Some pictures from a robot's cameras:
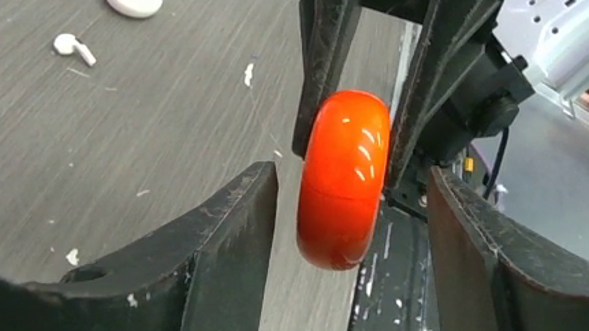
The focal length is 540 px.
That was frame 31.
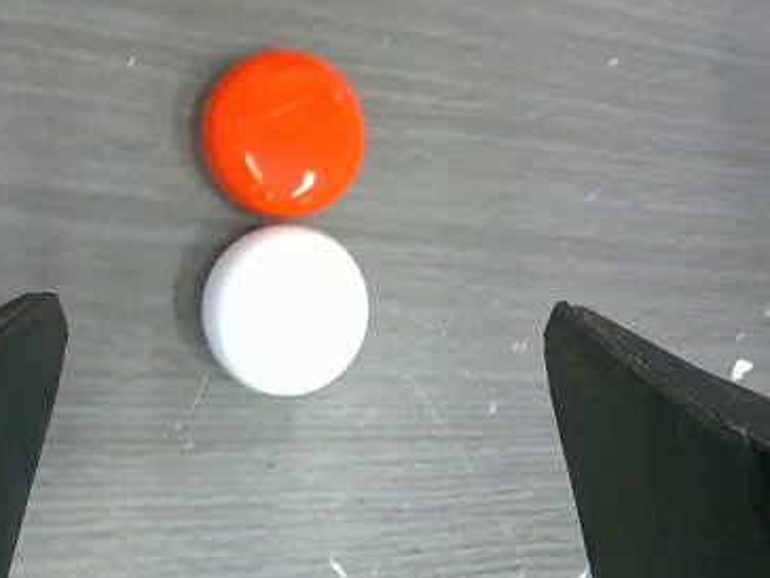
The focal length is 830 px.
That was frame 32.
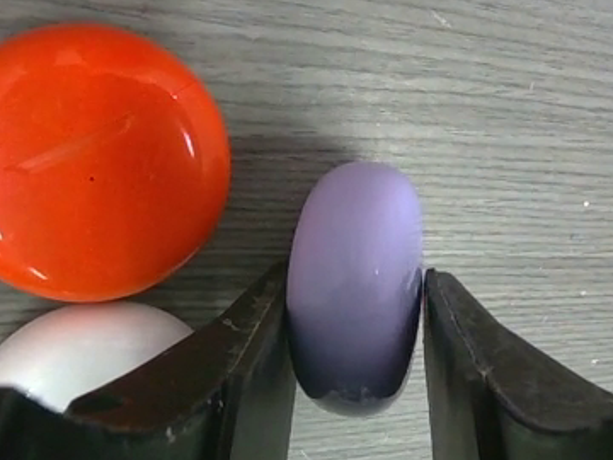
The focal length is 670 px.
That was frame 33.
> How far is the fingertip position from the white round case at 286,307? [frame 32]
Approximately 8.5 centimeters.
